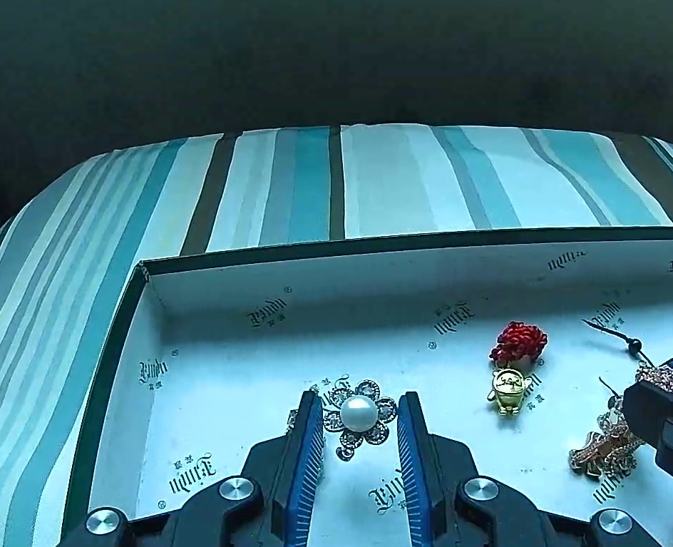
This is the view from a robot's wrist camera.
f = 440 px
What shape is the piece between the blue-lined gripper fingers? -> It is shaped like a flower, with round petals around a round center.
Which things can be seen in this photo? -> There is a striped cloth, a white box with dark edges and printed lettering, a pearl flower ornament, a red beaded and gold-colored trinket, a sparkly ornament with a dark cord near it, and dark gripper parts.
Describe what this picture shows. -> A gripper with blue-lined fingers reaches around a pearl flower ornament in a white, dark-edged box that also holds other small ornaments, with a striped cloth behind it.
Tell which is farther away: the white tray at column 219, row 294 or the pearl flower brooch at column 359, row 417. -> the white tray
